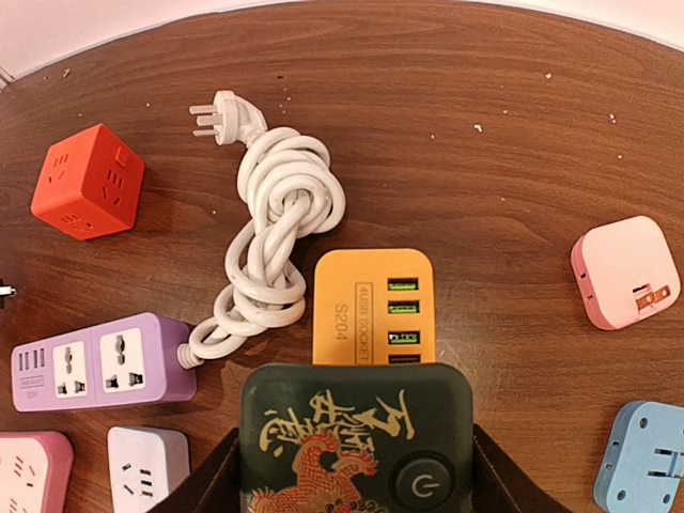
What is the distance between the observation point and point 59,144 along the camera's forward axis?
0.201 m

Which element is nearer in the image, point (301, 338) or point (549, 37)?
point (301, 338)

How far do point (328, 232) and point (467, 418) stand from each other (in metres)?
0.149

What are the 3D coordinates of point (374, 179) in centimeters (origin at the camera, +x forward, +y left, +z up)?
(21.7, -1.7, 4.5)

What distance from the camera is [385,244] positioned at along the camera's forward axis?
7.97 inches

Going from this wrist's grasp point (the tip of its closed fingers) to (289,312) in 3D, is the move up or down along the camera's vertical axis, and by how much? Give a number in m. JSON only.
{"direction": "up", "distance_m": 0.027}

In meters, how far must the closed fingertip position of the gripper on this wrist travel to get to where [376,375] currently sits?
0.030

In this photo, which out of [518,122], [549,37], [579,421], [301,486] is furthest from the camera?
[549,37]

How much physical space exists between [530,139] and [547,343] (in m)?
0.131

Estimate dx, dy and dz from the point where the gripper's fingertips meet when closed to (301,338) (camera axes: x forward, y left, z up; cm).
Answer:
(9.9, 2.6, 0.9)

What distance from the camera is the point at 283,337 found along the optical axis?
0.193 metres

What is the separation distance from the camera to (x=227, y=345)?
171 mm

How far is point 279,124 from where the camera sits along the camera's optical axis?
9.57 inches

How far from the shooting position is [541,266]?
184mm

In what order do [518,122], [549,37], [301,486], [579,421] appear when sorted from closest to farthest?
[301,486]
[579,421]
[518,122]
[549,37]

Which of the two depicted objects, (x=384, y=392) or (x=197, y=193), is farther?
(x=197, y=193)

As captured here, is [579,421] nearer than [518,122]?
Yes

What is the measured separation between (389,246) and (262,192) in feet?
0.246

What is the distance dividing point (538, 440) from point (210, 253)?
21.9 centimetres

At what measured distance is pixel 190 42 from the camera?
304 mm

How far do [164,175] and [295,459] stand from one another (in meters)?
0.240

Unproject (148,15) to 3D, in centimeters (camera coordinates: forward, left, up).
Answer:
(34.2, 25.3, 30.2)

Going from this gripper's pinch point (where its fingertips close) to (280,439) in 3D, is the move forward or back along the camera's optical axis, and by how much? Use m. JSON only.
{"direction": "back", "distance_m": 0.019}

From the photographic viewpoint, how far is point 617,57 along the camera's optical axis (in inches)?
8.95

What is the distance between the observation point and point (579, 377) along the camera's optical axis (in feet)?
0.526

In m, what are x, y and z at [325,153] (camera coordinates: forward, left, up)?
(0.205, 0.013, 0.058)

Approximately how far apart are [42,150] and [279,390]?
1.398ft
